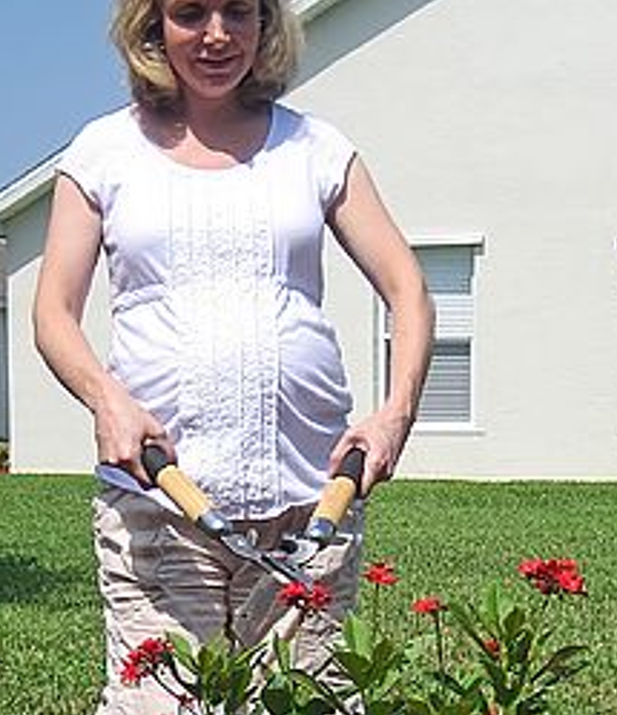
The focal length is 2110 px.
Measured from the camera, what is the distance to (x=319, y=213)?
11.8 feet

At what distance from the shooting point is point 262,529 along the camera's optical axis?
3525mm

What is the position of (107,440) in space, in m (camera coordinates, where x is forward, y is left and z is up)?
(3.36, 0.32, -0.13)

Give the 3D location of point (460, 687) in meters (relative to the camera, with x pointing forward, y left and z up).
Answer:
(2.97, -0.22, -0.47)

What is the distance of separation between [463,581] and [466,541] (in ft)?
8.09

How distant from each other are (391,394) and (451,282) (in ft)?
59.3

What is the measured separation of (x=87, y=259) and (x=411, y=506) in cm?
1400

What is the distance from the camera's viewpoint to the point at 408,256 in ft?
12.0

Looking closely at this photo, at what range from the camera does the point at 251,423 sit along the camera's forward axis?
3.48 metres

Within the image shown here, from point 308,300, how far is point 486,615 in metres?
0.75

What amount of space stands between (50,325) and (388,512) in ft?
44.0

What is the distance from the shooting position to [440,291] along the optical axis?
21.5 metres

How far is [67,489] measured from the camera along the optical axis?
2062 cm

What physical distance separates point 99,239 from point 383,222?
49 centimetres

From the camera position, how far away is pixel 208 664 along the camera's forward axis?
3.01m

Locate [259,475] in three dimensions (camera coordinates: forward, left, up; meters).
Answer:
(3.48, 0.08, -0.19)

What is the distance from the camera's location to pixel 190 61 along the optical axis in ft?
11.5

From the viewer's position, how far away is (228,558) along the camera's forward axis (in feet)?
11.6
